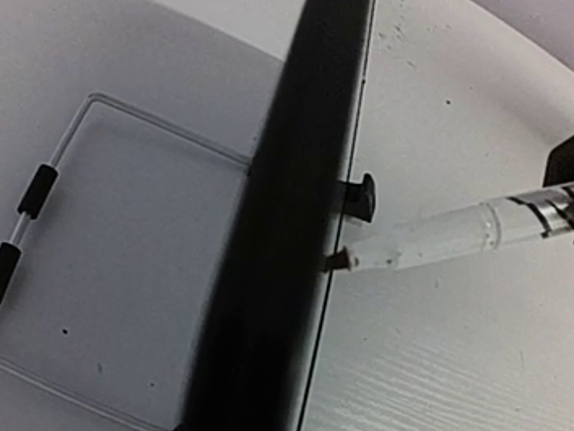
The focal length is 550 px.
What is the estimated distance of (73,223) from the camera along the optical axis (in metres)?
0.26

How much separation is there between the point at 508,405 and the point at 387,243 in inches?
9.92

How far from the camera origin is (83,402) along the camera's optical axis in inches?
8.46

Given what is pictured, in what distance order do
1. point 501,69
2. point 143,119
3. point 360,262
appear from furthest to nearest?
point 501,69
point 143,119
point 360,262

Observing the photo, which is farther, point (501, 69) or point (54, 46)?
point (501, 69)

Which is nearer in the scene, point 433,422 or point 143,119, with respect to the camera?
point 433,422

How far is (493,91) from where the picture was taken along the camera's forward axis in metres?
0.46

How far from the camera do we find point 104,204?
26.7cm

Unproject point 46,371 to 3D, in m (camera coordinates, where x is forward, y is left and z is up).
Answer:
(0.216, 0.104, -0.066)

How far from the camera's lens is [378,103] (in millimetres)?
384

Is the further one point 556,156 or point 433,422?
point 433,422

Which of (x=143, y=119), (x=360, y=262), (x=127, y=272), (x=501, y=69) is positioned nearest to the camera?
(x=360, y=262)

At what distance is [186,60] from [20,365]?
0.690 feet

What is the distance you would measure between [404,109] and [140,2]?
199 millimetres

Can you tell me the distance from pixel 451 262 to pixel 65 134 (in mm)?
238

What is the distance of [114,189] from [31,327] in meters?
0.08

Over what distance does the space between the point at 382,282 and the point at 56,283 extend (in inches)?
6.84

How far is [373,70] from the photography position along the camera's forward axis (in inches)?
15.84

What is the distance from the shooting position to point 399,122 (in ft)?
1.25

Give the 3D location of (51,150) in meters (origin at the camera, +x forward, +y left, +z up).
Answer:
(0.271, 0.123, 0.036)

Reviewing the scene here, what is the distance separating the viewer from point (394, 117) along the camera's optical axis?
1.251 feet

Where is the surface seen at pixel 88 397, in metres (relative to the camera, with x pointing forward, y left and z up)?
(0.218, 0.085, -0.077)

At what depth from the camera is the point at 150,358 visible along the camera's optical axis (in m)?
0.24
